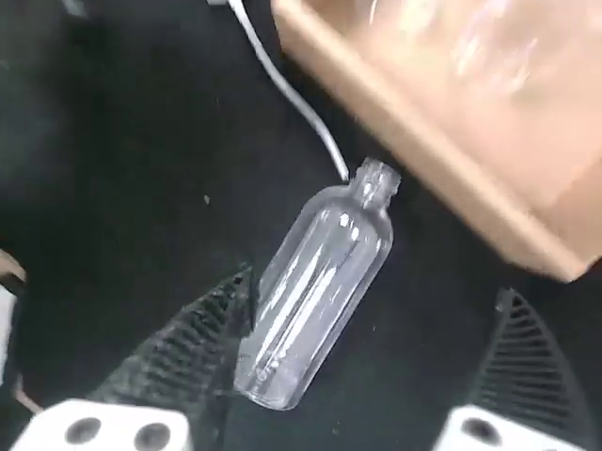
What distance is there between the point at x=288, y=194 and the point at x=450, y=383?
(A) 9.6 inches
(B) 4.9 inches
B
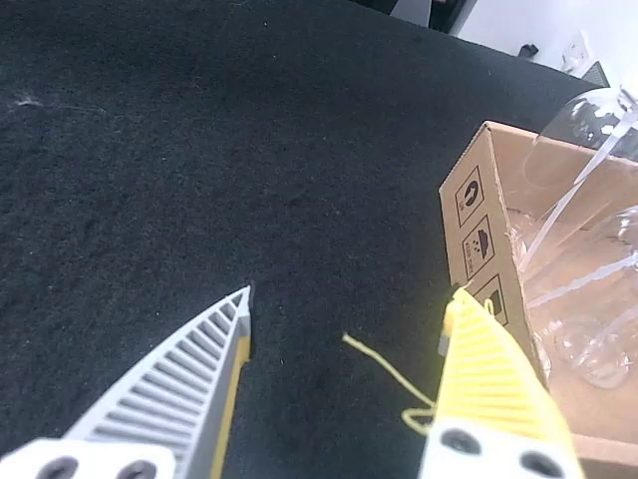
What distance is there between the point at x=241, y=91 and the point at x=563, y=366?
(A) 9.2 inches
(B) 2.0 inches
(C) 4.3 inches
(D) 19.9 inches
A
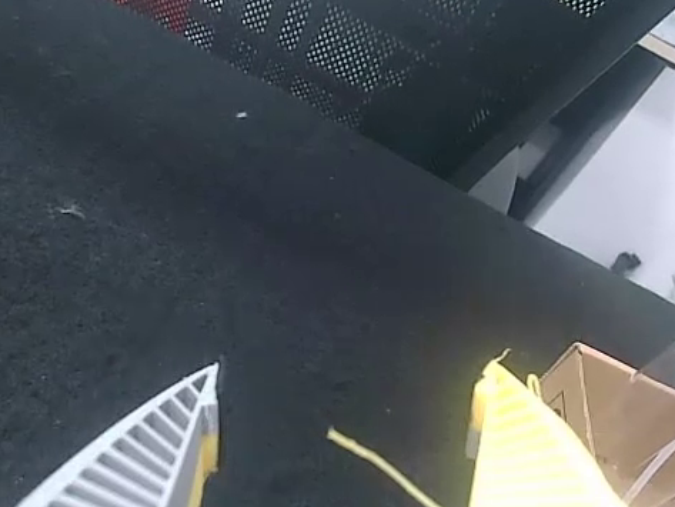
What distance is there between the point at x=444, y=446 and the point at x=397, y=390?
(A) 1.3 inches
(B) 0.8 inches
A
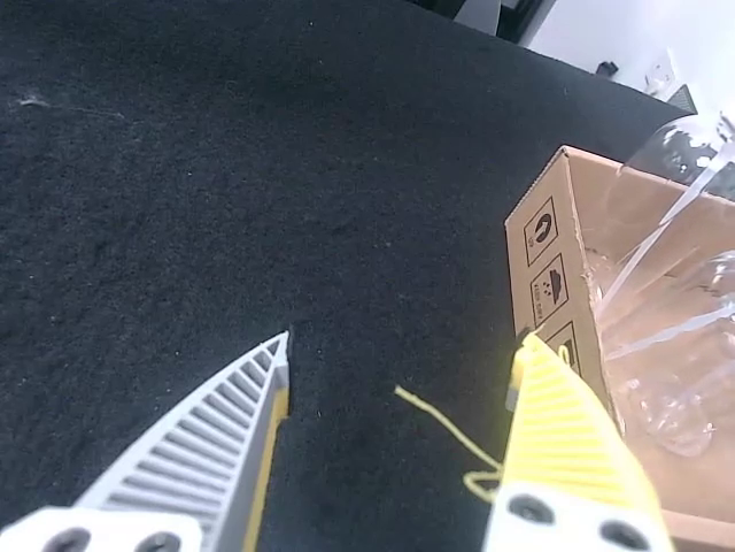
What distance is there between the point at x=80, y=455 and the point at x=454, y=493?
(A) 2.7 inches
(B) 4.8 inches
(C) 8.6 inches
B
